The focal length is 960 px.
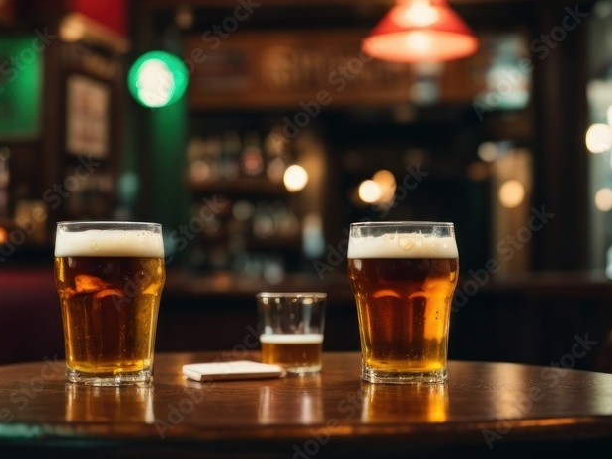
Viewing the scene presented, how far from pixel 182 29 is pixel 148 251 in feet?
21.2

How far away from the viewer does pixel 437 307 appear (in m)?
1.35

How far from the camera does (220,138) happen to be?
347 inches

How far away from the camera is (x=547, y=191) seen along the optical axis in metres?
6.70

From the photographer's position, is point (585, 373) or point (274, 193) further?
point (274, 193)

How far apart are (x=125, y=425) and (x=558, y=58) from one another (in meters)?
6.25

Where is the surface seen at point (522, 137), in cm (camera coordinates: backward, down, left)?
(-782, -73, -173)

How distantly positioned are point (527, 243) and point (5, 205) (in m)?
4.38

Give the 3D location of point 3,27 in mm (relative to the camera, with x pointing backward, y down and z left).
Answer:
(-5468, -1160, 1733)

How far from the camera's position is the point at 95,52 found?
6147mm

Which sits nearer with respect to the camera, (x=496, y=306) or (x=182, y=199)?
(x=496, y=306)

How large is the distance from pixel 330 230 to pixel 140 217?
287 cm

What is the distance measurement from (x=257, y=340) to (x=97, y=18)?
300 centimetres

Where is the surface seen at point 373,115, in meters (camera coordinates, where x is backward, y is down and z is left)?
(-8.28, -0.97, -0.57)

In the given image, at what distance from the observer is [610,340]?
1980mm

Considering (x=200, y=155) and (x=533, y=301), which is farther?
(x=200, y=155)

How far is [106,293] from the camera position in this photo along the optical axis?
4.23 ft

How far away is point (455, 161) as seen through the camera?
964 centimetres

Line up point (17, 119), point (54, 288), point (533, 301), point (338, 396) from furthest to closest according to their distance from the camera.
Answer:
point (17, 119) > point (533, 301) > point (54, 288) > point (338, 396)

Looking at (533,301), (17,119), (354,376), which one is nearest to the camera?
(354,376)

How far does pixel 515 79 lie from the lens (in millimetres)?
7363

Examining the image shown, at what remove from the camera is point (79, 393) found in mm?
1165

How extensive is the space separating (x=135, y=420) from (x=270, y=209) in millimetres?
7921
